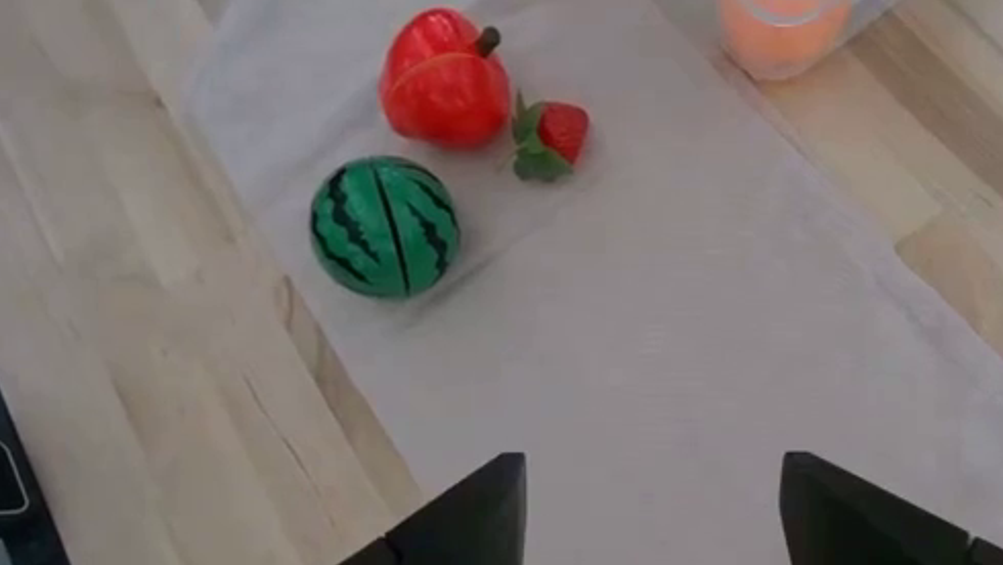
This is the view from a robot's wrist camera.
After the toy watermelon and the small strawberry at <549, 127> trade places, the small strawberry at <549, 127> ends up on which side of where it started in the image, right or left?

Left.

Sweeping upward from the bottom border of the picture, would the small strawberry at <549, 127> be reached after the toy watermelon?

Yes.

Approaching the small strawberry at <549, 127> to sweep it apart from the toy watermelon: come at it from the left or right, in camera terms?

Left.

